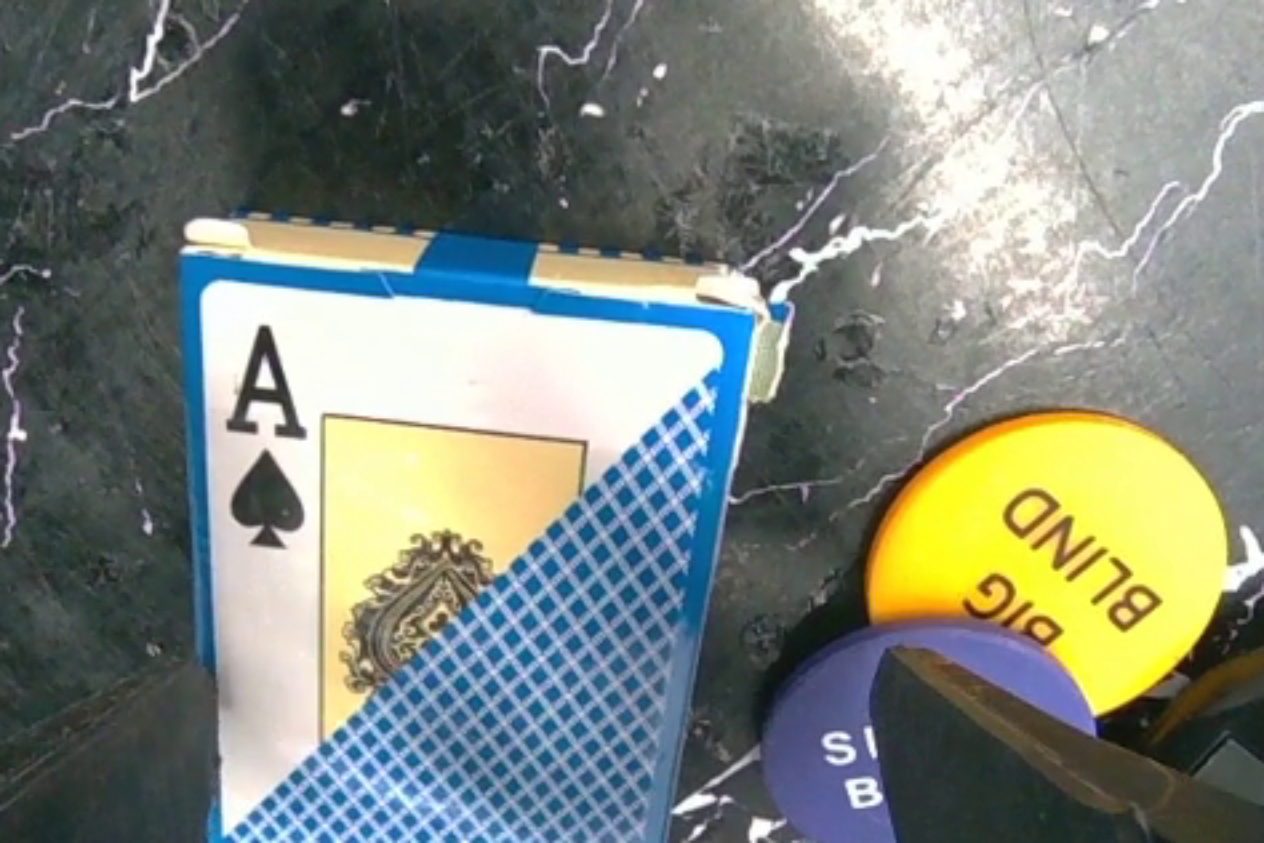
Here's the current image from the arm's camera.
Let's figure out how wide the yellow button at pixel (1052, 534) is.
3.2 cm

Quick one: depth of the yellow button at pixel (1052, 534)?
15.7 cm

